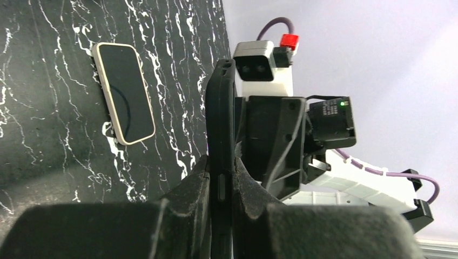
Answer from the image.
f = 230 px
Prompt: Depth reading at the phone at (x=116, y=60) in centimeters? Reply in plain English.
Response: 34.4 cm from the camera.

